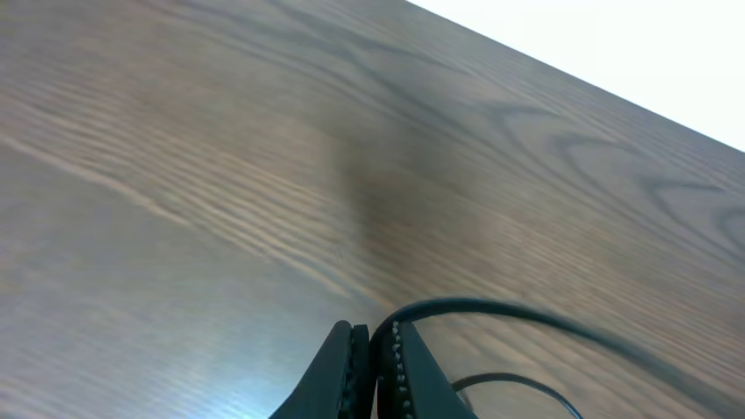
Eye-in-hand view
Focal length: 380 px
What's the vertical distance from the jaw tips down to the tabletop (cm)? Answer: ~26.0 cm
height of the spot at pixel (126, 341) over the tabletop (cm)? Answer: ~0.0 cm
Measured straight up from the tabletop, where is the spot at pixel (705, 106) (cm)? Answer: ~3.6 cm
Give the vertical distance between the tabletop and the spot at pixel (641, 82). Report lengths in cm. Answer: ~2.9 cm
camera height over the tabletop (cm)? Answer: ~36.0 cm
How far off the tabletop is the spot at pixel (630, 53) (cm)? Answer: ~5.6 cm
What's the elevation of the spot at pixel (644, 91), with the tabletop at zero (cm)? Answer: ~2.0 cm
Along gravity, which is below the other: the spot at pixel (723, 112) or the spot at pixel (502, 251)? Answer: the spot at pixel (502, 251)
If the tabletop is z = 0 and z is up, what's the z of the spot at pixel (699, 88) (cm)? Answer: ~5.2 cm
